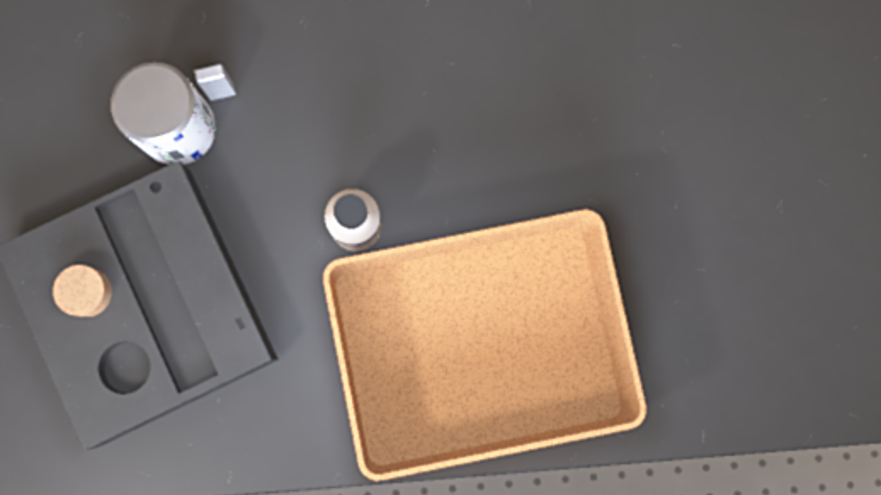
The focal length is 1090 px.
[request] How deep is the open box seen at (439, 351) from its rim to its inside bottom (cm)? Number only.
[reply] 9
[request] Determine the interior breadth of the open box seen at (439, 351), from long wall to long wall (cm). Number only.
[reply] 18
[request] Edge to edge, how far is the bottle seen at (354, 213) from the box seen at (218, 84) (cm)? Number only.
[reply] 15
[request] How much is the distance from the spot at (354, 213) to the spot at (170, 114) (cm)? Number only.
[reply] 18
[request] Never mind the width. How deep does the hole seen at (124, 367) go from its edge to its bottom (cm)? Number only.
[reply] 2
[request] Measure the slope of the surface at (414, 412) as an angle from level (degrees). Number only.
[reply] 0
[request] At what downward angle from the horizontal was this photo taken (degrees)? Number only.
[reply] 84
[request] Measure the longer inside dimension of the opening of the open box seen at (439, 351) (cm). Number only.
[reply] 24
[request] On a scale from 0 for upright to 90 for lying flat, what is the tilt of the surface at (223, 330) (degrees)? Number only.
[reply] 90
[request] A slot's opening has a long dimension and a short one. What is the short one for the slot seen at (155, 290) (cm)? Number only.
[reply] 4
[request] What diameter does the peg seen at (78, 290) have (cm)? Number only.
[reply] 4
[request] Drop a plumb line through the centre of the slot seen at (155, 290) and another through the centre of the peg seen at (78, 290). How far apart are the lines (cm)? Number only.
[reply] 6
